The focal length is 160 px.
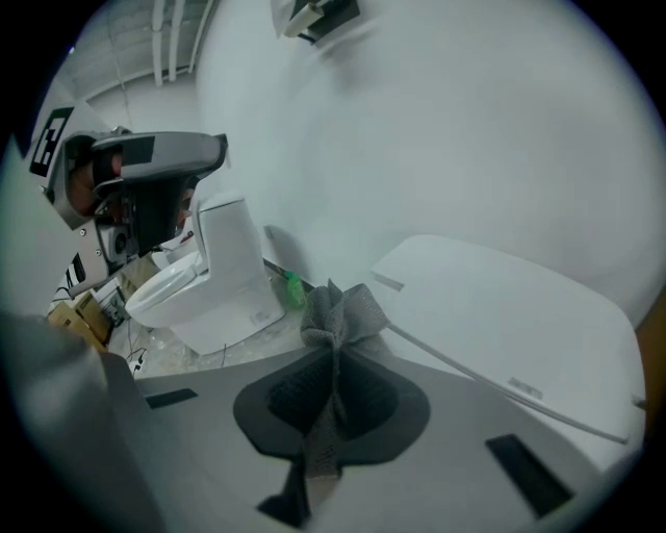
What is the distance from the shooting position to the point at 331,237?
22.43 inches

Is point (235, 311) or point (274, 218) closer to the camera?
point (235, 311)

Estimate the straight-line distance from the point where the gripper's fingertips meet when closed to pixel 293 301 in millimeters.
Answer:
831

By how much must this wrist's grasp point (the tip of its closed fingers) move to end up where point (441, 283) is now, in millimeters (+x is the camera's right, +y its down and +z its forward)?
(129, -33, 49)

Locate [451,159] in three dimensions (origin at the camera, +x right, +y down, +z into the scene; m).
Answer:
(0.212, -0.191, 0.211)

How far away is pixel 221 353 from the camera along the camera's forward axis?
682 millimetres

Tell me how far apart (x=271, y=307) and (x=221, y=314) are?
0.856 feet

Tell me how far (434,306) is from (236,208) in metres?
0.660

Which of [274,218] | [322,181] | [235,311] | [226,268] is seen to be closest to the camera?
[322,181]

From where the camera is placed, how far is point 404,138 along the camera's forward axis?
24.8cm

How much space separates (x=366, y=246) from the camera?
472 millimetres

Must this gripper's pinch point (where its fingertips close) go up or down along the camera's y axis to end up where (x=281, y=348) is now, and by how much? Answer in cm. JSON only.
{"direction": "down", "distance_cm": 35.5}

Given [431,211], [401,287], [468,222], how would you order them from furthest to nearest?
[431,211]
[468,222]
[401,287]

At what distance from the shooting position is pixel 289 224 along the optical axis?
0.739 m

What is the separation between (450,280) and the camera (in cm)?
15.6

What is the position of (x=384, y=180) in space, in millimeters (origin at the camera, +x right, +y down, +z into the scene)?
(120, -200, 331)

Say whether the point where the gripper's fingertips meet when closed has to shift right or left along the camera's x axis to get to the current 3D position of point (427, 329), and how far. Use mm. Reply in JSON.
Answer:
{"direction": "right", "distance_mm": 88}

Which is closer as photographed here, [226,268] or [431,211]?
[431,211]

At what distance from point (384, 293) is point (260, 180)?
89.2 centimetres

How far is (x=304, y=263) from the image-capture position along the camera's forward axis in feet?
2.702

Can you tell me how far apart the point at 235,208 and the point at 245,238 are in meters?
0.125

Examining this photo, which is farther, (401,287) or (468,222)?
(468,222)

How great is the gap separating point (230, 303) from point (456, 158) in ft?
3.035

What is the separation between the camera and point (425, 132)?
215 millimetres

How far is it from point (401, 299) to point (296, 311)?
81.7cm

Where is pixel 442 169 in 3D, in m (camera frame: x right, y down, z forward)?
(0.204, -0.181, 0.231)

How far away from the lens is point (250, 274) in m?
0.653
